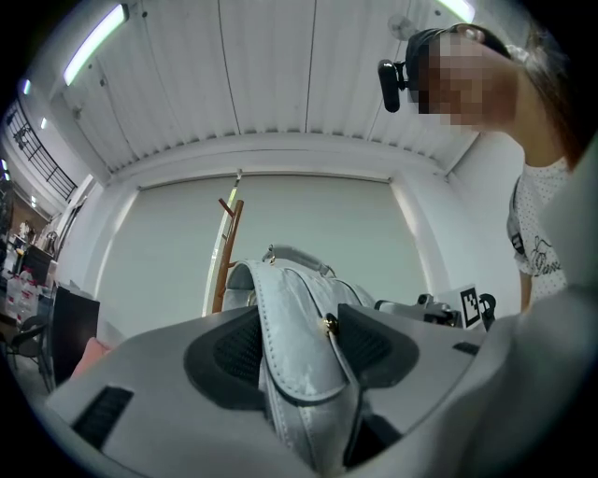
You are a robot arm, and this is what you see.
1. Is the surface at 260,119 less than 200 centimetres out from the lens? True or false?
True
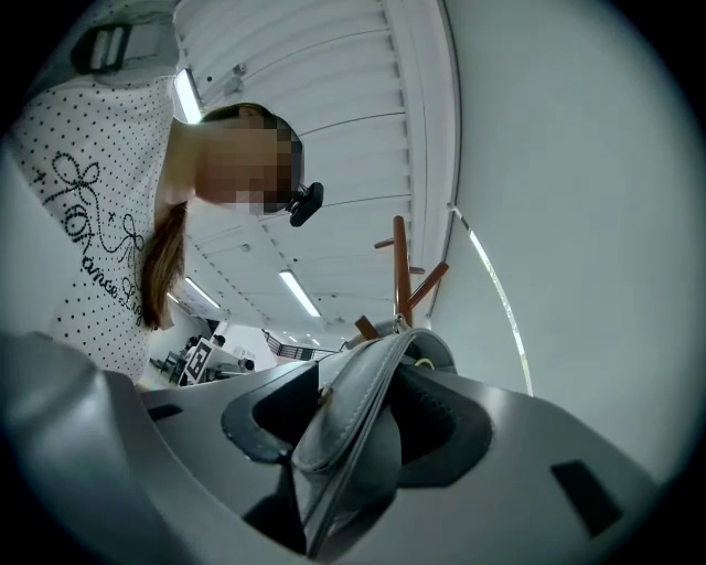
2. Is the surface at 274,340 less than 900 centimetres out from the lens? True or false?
True
